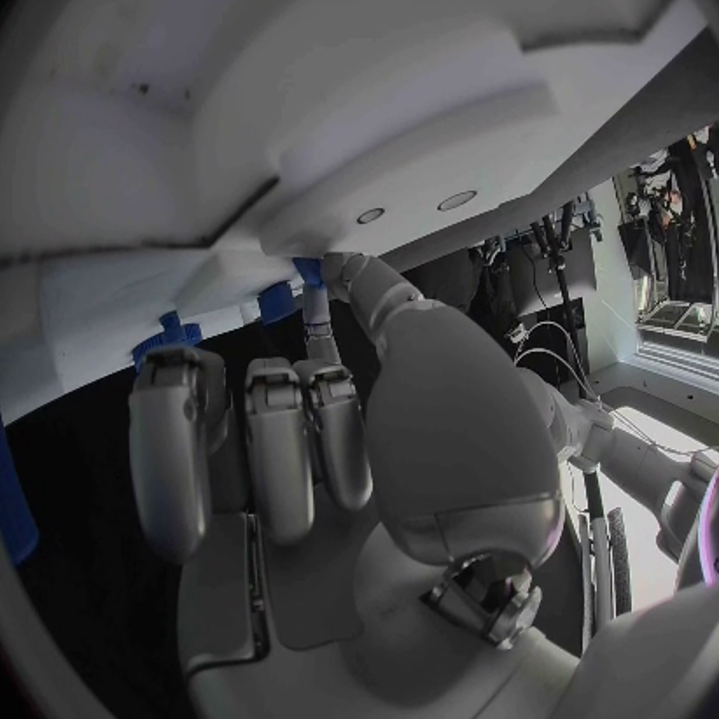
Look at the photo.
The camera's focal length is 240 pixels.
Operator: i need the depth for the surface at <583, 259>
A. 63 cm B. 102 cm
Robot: B
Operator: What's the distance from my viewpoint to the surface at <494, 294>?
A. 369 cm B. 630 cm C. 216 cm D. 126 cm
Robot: C
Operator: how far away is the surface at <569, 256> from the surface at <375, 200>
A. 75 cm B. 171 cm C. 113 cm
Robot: B
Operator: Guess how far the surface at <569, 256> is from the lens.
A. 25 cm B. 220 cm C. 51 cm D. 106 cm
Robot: D
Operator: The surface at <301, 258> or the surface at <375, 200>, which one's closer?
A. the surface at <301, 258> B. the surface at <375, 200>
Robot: B
